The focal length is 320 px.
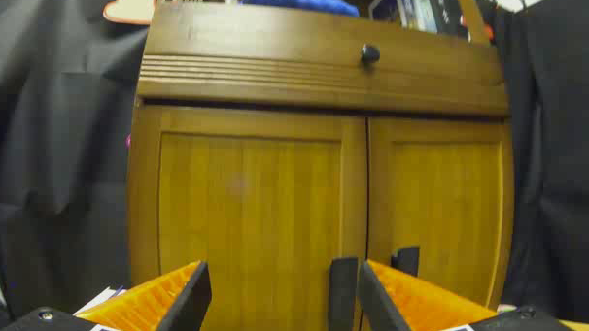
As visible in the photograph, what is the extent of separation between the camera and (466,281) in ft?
1.278

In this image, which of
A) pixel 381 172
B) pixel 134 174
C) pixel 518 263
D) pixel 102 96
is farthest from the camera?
pixel 518 263

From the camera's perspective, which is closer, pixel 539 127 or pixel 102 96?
pixel 102 96

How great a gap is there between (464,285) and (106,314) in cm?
46.4

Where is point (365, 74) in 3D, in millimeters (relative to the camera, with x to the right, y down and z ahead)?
(90, -126, 363)

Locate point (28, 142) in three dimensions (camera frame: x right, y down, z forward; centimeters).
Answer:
(-55.8, -2.9, 47.7)

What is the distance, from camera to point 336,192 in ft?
1.155

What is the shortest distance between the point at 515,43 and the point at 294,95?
1.256 metres

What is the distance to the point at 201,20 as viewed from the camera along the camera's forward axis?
0.324 metres

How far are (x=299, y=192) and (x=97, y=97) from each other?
548mm

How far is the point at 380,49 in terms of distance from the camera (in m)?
0.372

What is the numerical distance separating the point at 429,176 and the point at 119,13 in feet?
2.584

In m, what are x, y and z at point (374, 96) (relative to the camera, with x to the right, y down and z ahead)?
(0.099, -0.094, 0.362)

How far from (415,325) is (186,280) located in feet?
0.331

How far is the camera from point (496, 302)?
40.8 cm

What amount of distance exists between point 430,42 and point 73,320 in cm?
49.9

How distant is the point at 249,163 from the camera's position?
0.330 meters

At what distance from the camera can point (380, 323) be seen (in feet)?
0.370

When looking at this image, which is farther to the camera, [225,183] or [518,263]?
[518,263]

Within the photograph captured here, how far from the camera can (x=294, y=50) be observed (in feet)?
1.133

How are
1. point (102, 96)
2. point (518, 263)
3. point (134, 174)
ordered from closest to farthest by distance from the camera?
point (134, 174), point (102, 96), point (518, 263)

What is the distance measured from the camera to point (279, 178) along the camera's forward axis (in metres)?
0.337

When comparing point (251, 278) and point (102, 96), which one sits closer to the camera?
point (251, 278)
